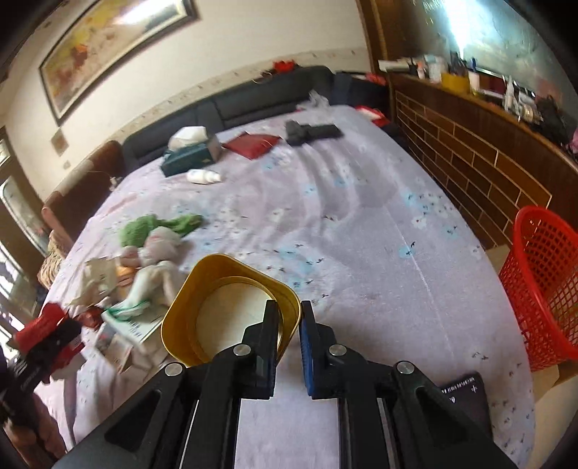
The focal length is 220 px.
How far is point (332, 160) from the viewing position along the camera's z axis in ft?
1.138

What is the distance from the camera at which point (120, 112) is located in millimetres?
1301

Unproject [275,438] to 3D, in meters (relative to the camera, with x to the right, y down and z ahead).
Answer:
(-0.007, 0.141, 0.120)

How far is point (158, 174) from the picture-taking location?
545 millimetres

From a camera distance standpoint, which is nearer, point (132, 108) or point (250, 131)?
point (250, 131)

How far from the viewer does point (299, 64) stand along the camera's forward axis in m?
1.188

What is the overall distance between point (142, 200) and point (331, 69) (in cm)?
156.4

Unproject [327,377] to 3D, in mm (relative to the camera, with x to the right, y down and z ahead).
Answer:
(14, 44, 66)

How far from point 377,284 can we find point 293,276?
0.265 ft

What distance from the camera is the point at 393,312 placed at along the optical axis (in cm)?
16.5

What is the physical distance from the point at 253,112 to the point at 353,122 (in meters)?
1.083

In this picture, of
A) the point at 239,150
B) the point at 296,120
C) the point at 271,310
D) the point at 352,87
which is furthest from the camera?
the point at 352,87

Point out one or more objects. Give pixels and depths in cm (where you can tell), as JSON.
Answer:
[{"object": "yellow tub", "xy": [224, 303], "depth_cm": 13.1}, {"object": "red basket", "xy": [542, 281]}, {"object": "phone", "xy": [466, 393]}]

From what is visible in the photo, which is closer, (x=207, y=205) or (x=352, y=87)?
(x=207, y=205)

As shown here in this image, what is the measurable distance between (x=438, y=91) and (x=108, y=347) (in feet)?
3.298

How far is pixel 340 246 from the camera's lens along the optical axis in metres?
0.227

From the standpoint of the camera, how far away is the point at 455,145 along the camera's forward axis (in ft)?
1.694

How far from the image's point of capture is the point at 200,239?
291 millimetres
